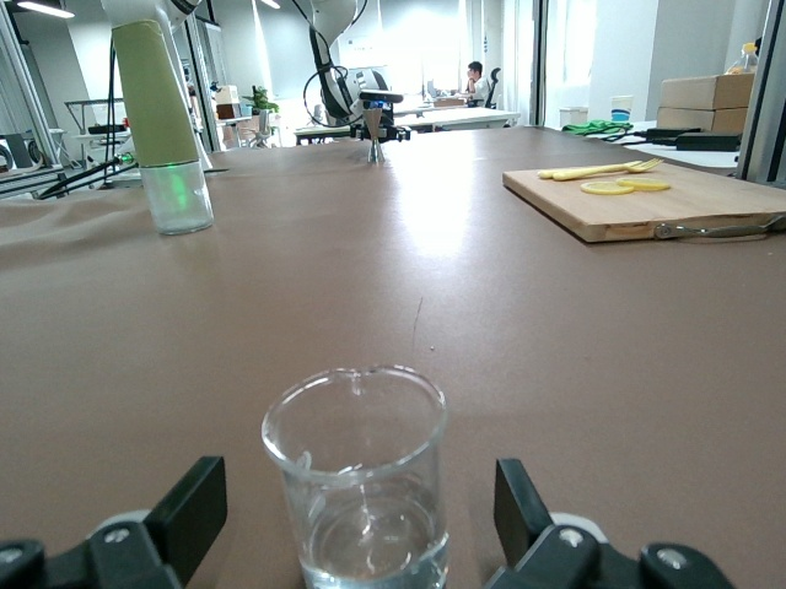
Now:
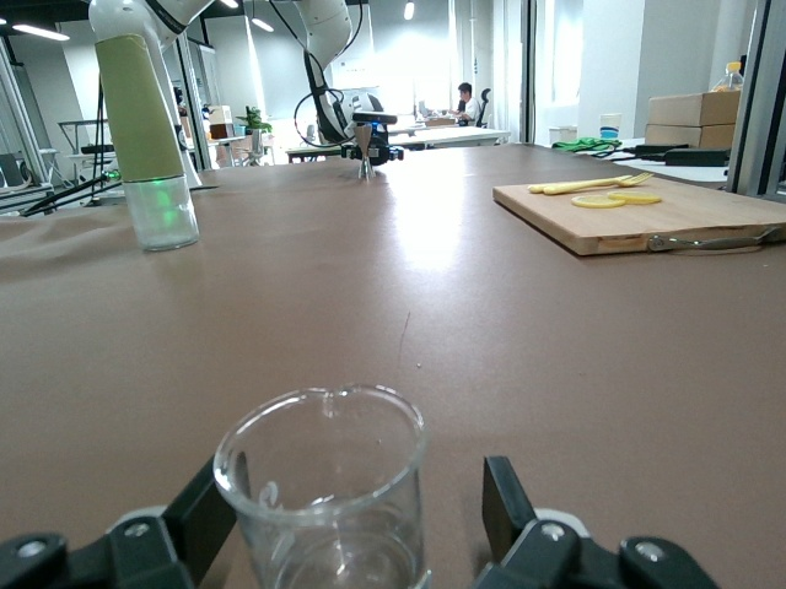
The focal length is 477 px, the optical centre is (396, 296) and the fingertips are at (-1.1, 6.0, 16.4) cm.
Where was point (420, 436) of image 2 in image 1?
[441, 412]
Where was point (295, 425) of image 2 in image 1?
[326, 401]
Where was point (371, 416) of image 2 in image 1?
[395, 394]
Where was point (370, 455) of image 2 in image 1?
[394, 429]
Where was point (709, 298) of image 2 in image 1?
[713, 286]
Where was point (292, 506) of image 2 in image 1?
[328, 470]
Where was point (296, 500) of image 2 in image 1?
[329, 467]
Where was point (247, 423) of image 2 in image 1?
[287, 398]
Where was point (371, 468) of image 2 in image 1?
[395, 440]
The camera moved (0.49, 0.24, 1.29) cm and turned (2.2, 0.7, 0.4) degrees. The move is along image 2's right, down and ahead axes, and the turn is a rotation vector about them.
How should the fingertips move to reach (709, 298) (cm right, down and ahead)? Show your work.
Same point in image 1: (713, 286)
Lens distortion: small
Without the rotation = (713, 286) rotated by (-2.2, -0.7, -0.4) degrees = (705, 302)
Parallax in x = 705 - 709 = -4 px, too small to triangulate
Depth ≈ 31.1 cm
Right of the camera ≈ 20.7 cm
Down from the camera ≈ 0.2 cm
Offset = (right, down, depth) - fingertips = (20.7, 0.2, 31.1) - (-1.1, 6.0, 16.4) = (21.8, -5.8, 14.7) cm
Between the fingers? no
